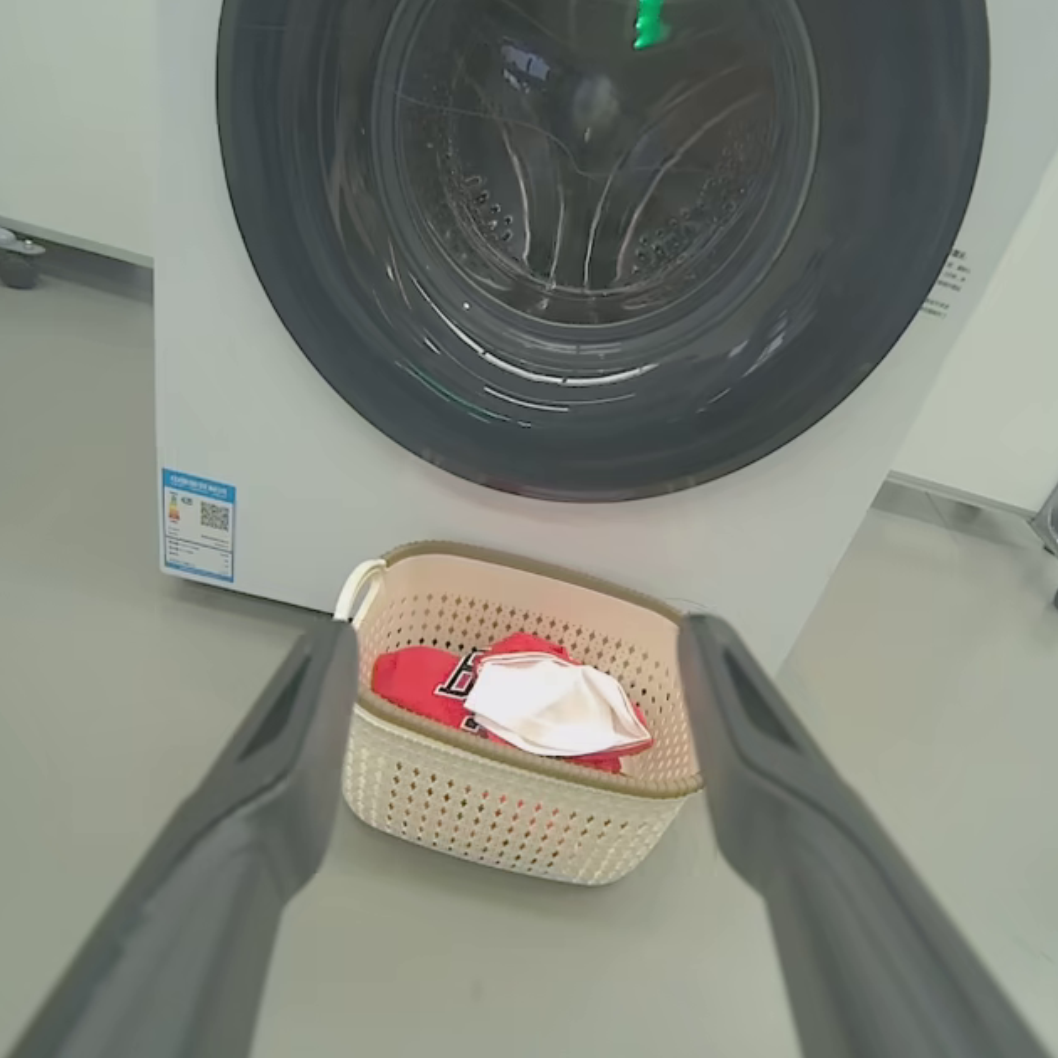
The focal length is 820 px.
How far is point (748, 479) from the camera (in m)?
0.63
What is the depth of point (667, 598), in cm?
69.6
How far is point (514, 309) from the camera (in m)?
0.60
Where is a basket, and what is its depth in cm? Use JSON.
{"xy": [543, 818], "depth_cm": 52.2}
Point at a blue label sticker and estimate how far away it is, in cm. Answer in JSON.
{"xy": [200, 499], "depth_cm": 68.0}
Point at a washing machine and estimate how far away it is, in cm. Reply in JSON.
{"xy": [603, 158], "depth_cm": 54.6}
